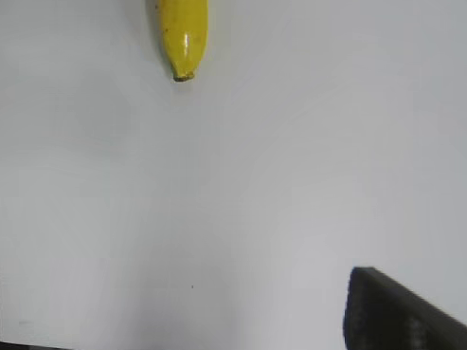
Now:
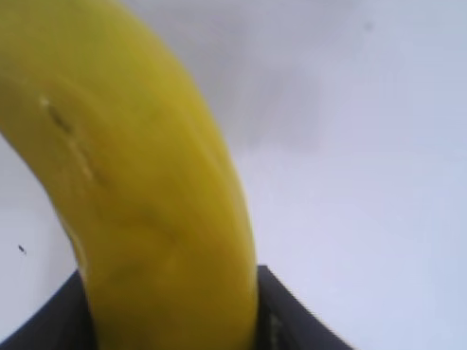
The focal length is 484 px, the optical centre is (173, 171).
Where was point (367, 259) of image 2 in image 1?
out of view
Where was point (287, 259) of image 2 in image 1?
out of view
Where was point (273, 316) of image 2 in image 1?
on the gripper
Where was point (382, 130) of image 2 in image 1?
out of view
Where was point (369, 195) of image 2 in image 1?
out of view
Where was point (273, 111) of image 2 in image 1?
out of view
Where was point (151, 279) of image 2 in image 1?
out of view
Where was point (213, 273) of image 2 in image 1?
out of view
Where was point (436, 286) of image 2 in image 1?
out of view
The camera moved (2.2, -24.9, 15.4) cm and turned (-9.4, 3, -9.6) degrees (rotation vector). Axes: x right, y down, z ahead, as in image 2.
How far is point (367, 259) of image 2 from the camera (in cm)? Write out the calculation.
In image 1: out of view, so can't triangulate
Estimated depth ≈ 16.3 cm
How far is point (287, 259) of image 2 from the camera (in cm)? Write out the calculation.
In image 1: out of view, so can't triangulate
Estimated depth ≈ 16.2 cm
